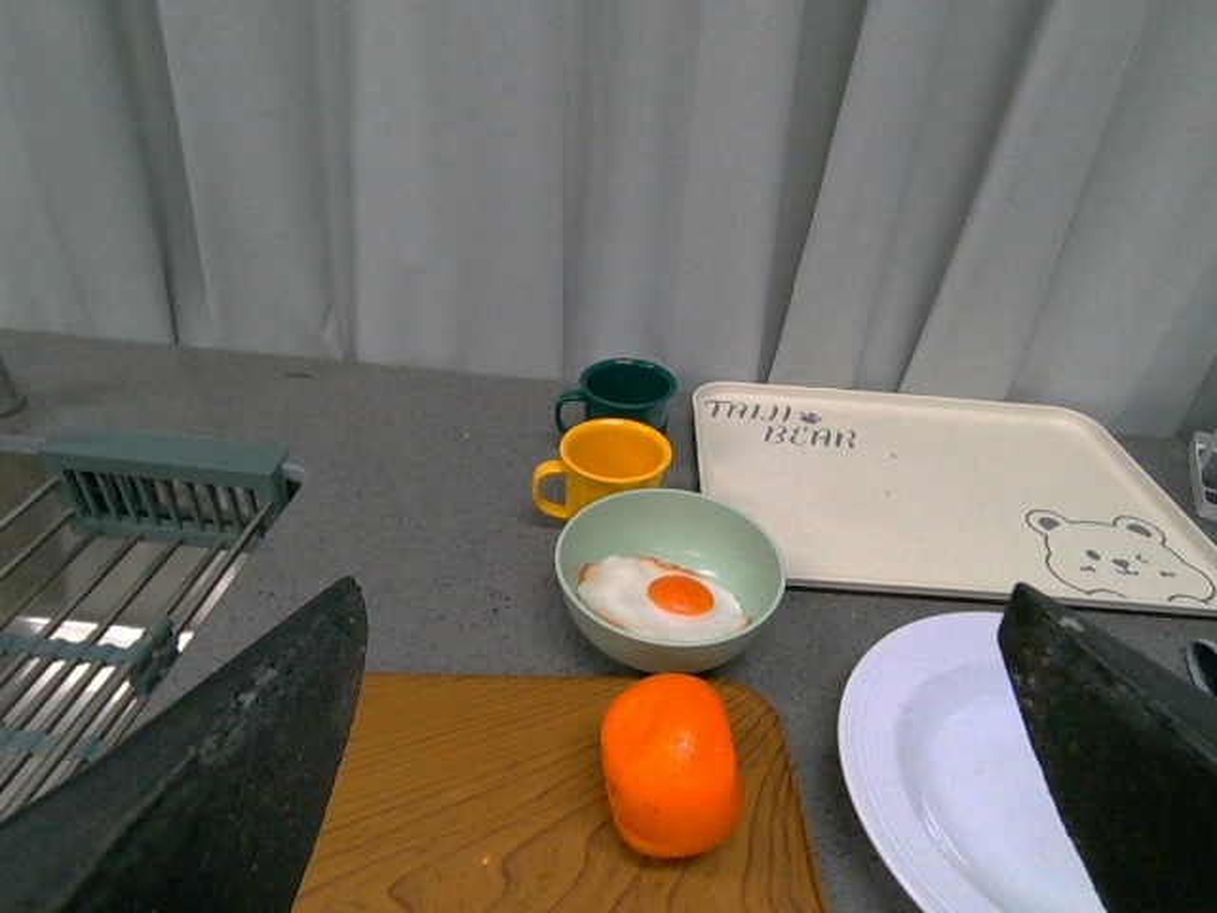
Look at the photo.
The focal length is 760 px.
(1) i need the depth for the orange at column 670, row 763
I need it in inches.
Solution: approximately 12.1in
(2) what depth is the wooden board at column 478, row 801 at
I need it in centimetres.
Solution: approximately 35.2cm
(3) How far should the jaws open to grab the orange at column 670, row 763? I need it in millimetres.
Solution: approximately 56mm
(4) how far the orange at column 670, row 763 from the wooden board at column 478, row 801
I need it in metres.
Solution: approximately 0.103m
